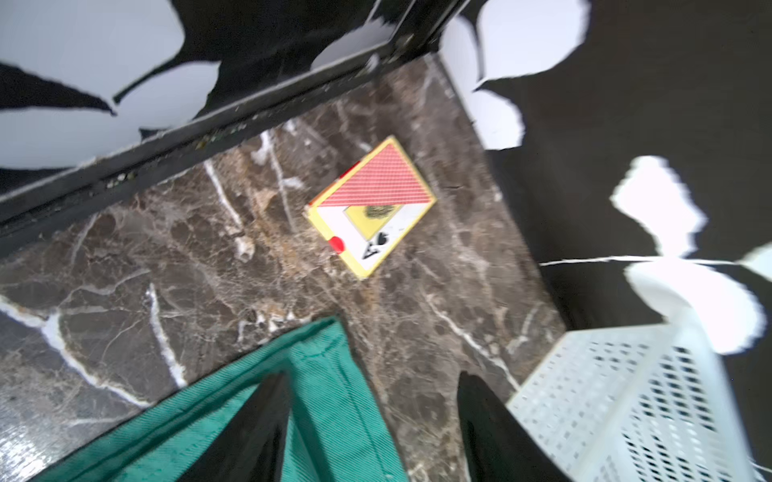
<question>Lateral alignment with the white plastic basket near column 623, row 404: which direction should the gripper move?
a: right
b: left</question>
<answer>a</answer>
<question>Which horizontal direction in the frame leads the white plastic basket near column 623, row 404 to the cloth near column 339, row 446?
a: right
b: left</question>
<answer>b</answer>
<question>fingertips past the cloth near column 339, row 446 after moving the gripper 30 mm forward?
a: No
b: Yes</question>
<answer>a</answer>
